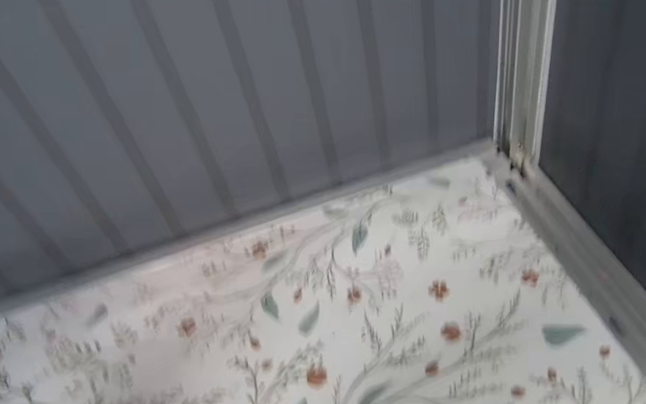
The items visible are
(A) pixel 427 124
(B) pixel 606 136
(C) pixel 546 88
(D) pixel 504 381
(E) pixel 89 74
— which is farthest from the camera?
(A) pixel 427 124

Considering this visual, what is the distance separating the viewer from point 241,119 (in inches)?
18.71

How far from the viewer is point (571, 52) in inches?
16.27

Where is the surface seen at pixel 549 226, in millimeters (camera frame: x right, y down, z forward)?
(206, 21, 424)

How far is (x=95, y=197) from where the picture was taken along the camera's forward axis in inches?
19.26

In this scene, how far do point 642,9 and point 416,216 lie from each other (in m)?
0.23

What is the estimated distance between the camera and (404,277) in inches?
16.22

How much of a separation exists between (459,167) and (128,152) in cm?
30.9

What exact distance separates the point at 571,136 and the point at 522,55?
0.286 ft

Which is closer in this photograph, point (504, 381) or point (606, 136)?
point (504, 381)

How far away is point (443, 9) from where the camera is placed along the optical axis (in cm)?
45.5

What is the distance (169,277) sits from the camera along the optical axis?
475 millimetres

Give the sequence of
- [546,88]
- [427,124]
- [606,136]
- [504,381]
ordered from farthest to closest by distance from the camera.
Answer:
[427,124], [546,88], [606,136], [504,381]

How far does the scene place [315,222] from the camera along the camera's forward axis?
484mm

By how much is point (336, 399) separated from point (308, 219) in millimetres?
184

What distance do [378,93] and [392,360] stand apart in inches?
9.76

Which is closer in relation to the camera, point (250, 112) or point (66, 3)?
point (66, 3)

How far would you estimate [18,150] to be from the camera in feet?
1.47

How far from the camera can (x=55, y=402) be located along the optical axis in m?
0.41

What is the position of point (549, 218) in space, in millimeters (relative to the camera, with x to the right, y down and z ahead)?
(209, 15, 431)

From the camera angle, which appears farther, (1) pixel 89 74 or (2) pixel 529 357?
(1) pixel 89 74

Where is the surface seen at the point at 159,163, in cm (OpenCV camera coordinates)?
(-14.6, -3.0, 48.4)

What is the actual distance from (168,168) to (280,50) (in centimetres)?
14.7
